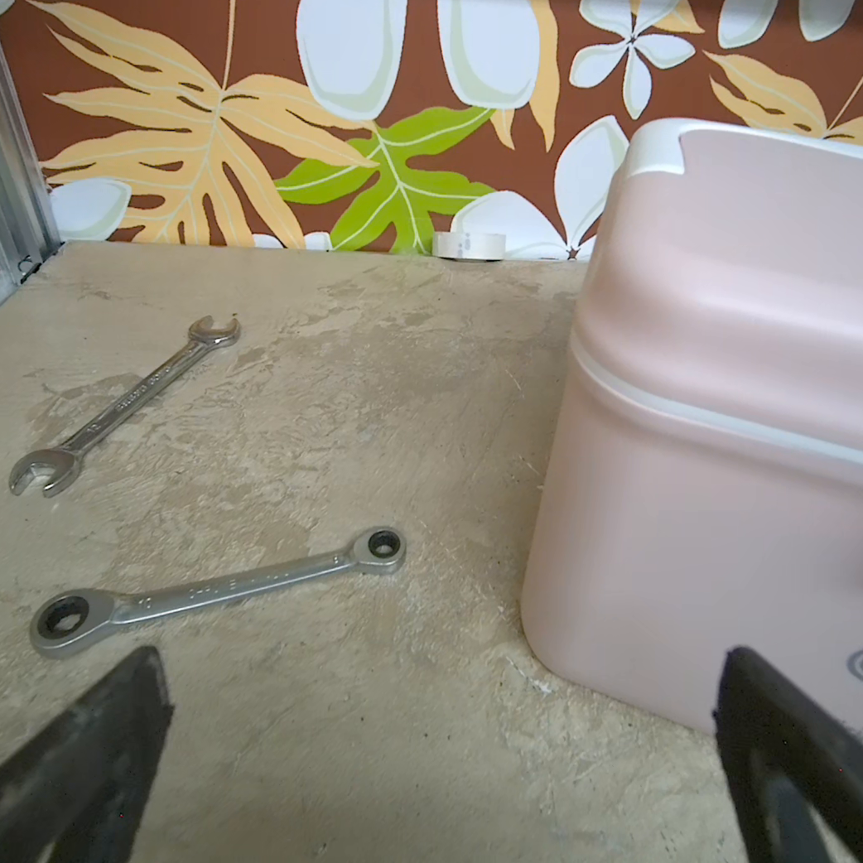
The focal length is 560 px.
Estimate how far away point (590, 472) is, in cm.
15.3
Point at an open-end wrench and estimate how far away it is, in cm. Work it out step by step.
Position in the image: (123, 407)
Endpoints: (16, 494), (237, 321)
Size in pixels = √((237 − 16)² + (494 − 321)²) = 281 px
Actual size ≈ 15.0 cm
Distance = focal length × actual size ÷ size in pixels = 560 × 15.0 ÷ 281 = 29.9 cm
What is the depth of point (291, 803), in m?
0.170
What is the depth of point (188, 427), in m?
0.293
